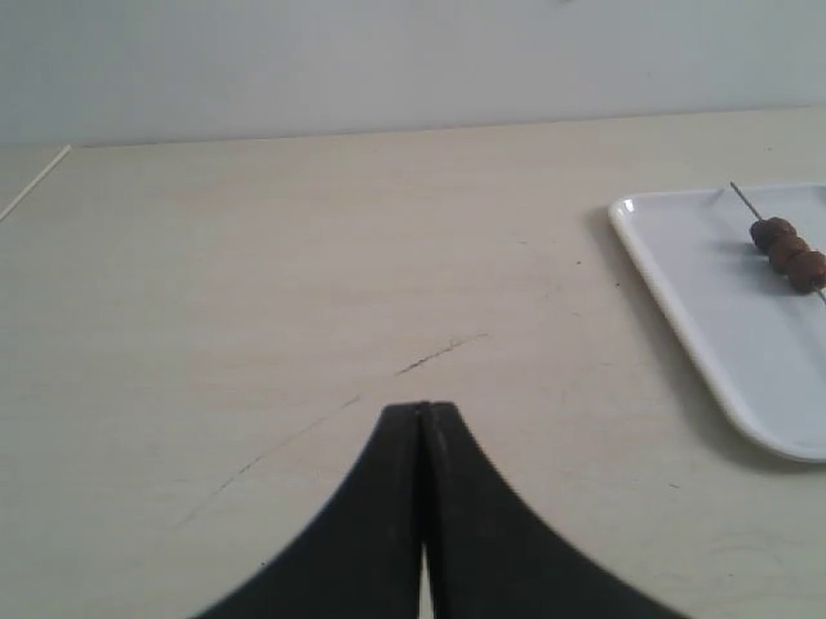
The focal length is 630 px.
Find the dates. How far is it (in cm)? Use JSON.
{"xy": [787, 253], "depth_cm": 42.3}
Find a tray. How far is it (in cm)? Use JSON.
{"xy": [684, 297], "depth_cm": 41.9}
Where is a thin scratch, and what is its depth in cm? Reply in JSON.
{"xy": [439, 352], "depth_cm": 38.9}
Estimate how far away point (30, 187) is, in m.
0.60
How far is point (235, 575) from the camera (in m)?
0.28
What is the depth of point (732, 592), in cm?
26.3
